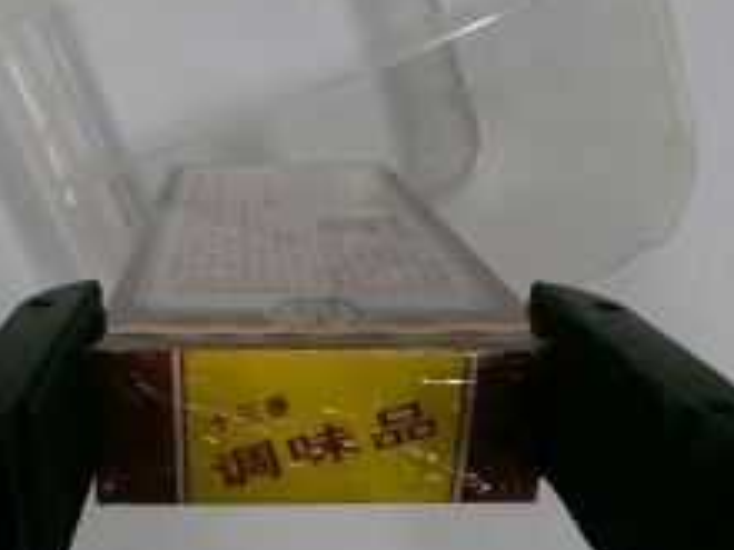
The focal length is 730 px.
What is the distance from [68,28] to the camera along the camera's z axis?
0.731 feet

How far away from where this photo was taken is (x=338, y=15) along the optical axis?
243mm

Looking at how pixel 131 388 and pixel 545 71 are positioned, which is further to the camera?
pixel 545 71

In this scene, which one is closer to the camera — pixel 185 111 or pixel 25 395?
pixel 25 395

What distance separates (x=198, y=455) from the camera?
83 millimetres

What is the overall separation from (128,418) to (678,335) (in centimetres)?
26.1

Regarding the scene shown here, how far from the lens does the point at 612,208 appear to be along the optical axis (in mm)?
190

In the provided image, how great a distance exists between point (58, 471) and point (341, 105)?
0.20m

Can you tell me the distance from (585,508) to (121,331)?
57mm

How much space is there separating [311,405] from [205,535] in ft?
0.70

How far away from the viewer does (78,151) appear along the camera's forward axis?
230 mm

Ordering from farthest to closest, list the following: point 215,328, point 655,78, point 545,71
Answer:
point 545,71 → point 655,78 → point 215,328

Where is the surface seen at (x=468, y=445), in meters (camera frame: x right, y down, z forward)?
(0.012, 0.020, 0.089)

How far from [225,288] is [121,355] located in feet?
0.07

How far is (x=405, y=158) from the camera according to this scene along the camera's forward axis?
0.848 feet

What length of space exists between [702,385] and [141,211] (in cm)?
19.8

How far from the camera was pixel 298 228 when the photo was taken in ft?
0.47

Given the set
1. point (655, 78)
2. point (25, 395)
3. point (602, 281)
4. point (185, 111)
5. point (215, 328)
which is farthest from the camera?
point (602, 281)

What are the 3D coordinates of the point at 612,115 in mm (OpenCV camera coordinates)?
(59, -39, 192)

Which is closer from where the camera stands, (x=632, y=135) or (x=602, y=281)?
(x=632, y=135)

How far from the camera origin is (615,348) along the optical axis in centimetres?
8.2

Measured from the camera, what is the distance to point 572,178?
0.686ft

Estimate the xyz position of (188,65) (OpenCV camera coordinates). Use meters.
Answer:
(-0.059, -0.069, 0.234)
